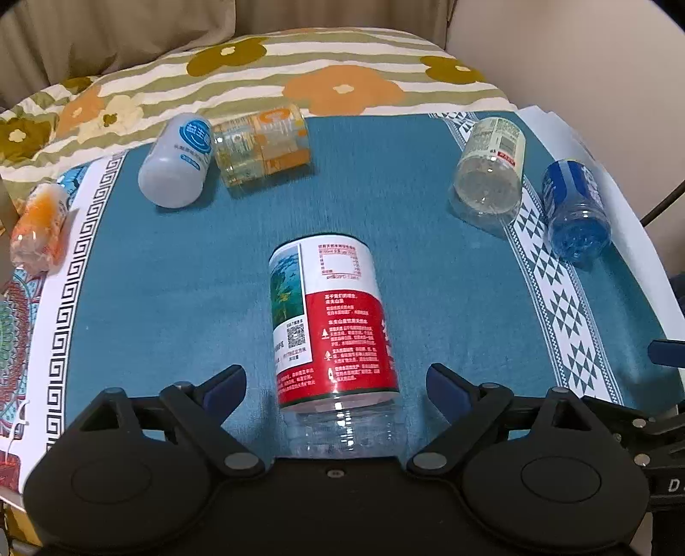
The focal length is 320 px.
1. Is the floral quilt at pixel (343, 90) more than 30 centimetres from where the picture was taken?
Yes.
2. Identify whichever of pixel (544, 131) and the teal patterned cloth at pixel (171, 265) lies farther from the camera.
Pixel (544, 131) is farther.
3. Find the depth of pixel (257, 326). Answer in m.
It's about 0.216 metres away.
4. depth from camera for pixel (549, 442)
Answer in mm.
Somewhere near 59 millimetres.
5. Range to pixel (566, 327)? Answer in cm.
Pixel (566, 327) sits about 21.7 centimetres away.
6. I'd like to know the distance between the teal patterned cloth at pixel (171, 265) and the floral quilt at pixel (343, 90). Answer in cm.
66.1 centimetres
